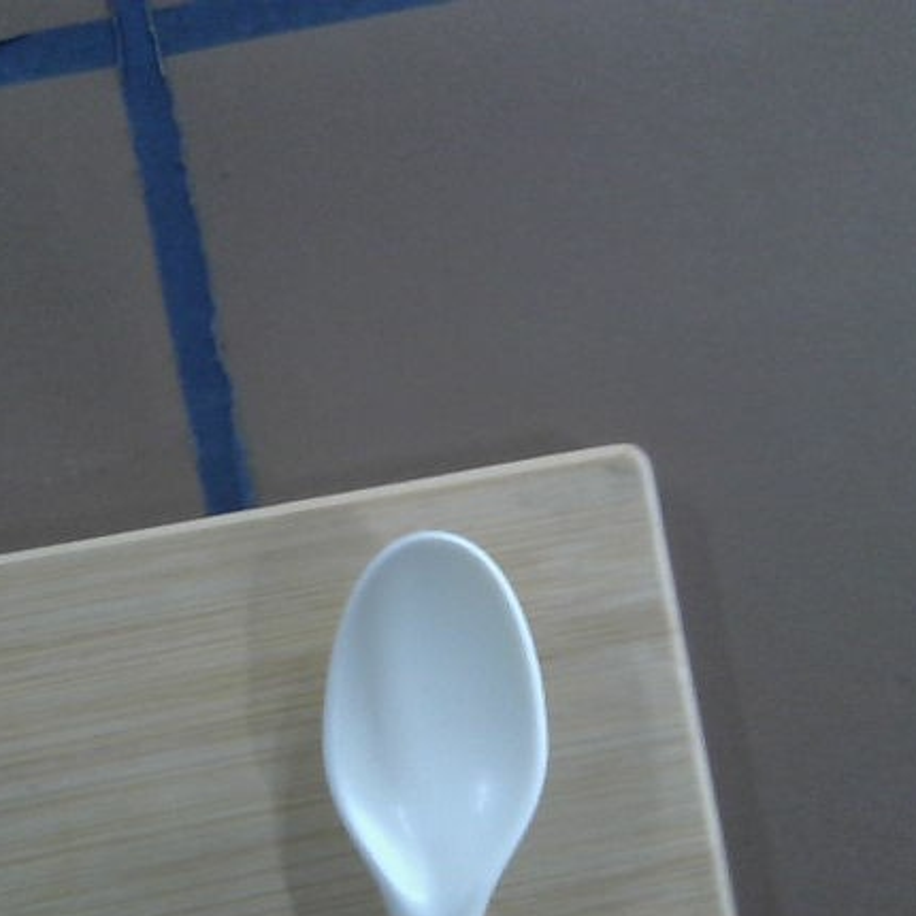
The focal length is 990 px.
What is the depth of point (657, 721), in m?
0.174
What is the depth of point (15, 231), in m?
0.193
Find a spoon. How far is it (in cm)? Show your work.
Location: (437, 725)
Opposite edges: (326, 776), (546, 776)
Size in the image = 546 - 326 = 220 px
Actual size ≈ 3.4 cm
Depth = focal length * actual size / size in the image = 990 * 3.4 / 220 = 15.3 cm
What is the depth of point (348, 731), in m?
0.151
